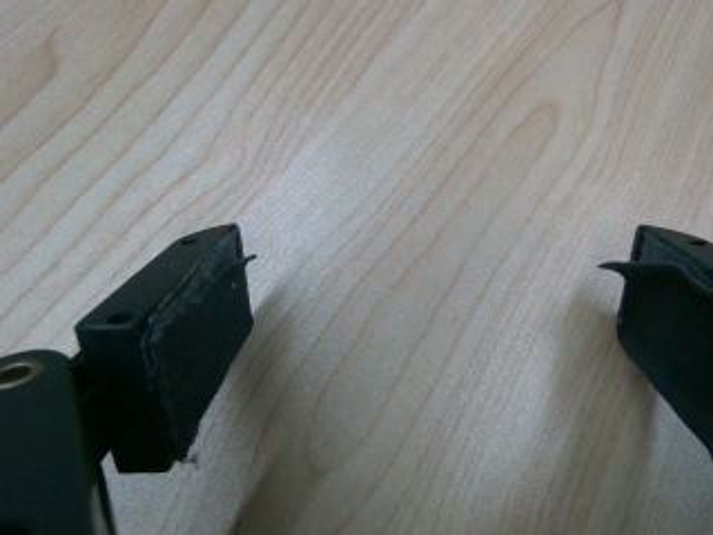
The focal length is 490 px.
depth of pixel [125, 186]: 12 centimeters
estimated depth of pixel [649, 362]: 8 centimeters
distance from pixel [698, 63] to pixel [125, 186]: 16 centimeters
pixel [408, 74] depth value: 13 centimeters
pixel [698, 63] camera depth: 13 centimeters
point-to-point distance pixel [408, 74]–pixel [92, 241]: 9 centimeters
